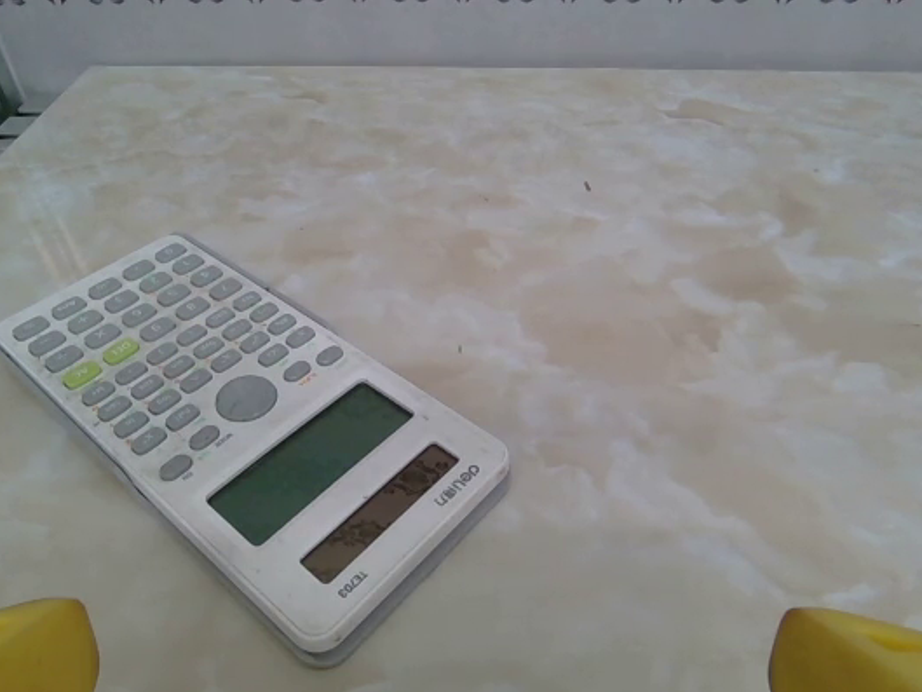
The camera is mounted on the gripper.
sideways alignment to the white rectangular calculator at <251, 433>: left 2.0 inches
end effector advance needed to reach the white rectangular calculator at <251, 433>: 4.1 inches
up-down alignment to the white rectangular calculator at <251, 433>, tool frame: down 1.0 inches
